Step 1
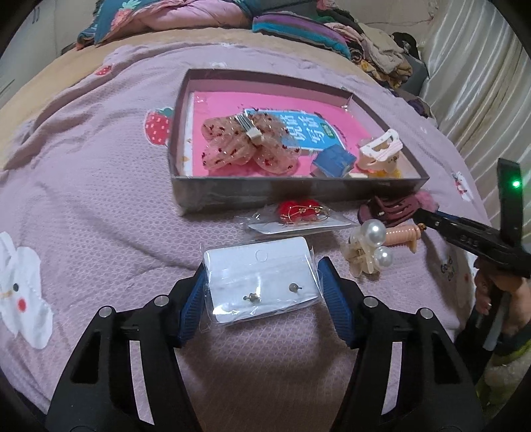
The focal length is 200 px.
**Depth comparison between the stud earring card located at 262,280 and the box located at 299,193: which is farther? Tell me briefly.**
Looks like the box.

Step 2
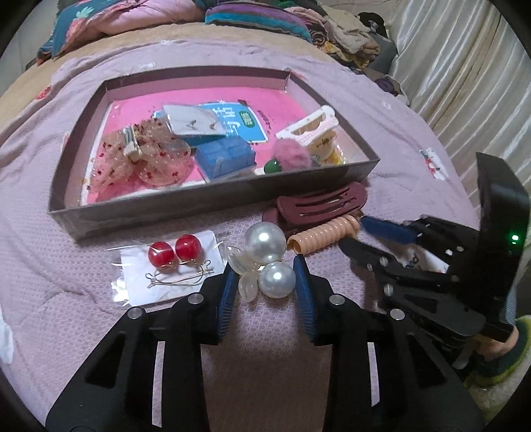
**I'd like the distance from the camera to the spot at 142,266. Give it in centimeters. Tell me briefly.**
Close to 11.1 cm.

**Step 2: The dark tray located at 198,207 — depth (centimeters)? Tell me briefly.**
Looks like 13.6 cm.

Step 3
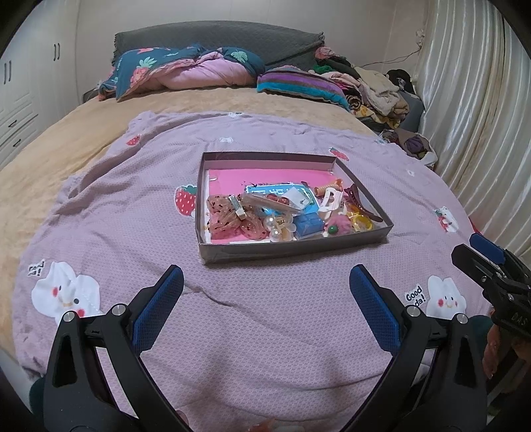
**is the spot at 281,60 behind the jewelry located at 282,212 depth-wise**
yep

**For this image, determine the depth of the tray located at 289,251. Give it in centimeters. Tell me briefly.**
Estimated at 25.5 cm.

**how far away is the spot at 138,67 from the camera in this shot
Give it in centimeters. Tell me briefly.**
About 81.1 cm from the camera.

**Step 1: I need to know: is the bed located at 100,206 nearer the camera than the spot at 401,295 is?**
yep

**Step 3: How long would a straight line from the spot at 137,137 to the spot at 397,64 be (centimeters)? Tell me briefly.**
That's roughly 251.0 cm.

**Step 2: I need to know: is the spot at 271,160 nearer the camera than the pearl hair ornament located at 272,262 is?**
nope

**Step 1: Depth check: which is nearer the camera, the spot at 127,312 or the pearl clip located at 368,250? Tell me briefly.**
The spot at 127,312, I think.

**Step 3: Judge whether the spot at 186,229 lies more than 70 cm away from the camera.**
nope

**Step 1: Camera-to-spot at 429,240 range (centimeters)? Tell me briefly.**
I'd say 20.0 cm.

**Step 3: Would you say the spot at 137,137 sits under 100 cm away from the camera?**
yep

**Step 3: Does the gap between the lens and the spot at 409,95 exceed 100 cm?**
yep

